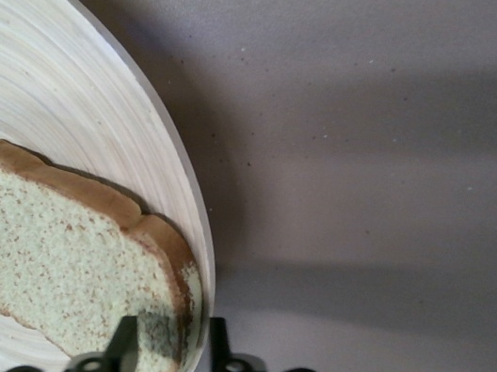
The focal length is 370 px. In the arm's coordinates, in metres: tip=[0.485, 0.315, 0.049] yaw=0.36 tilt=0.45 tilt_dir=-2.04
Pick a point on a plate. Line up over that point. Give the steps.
Plate: at (2, 58)
Where the gripper would land: (174, 338)
Gap right in the picture: about -0.095 m
Gap up in the picture: about 0.117 m
Picture right, in the arm's axes = (cos(yaw), sin(yaw)) = (cos(0.36), sin(0.36)) = (0.936, 0.352)
Picture up, in the arm's axes = (-sin(yaw), cos(yaw)) = (-0.352, 0.936)
Move = gap right * picture right + gap up * picture up = -0.095 * (0.936, 0.352) + 0.117 * (-0.352, 0.936) = (-0.130, 0.076) m
Goal = tip + move = (0.485, 0.315) + (-0.130, 0.076) = (0.355, 0.391) m
Length of the move = sqrt((-0.130)^2 + 0.076^2) = 0.151 m
Lined up already (within 0.02 m)? 0.151 >= 0.02, so no
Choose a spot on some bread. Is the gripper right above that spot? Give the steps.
Bread: at (79, 261)
Where the gripper would land: (174, 338)
Gap right in the picture: about -0.051 m
Gap up in the picture: about 0.027 m
Picture right, in the arm's axes = (cos(yaw), sin(yaw)) = (cos(0.36), sin(0.36)) = (0.936, 0.352)
Picture up, in the arm's axes = (-sin(yaw), cos(yaw)) = (-0.352, 0.936)
Move = gap right * picture right + gap up * picture up = -0.051 * (0.936, 0.352) + 0.027 * (-0.352, 0.936) = (-0.057, 0.007) m
Goal = tip + move = (0.485, 0.315) + (-0.057, 0.007) = (0.428, 0.322) m
Length of the move = sqrt((-0.057)^2 + 0.007^2) = 0.057 m
Lined up (within 0.02 m)? 0.057 >= 0.02, so no
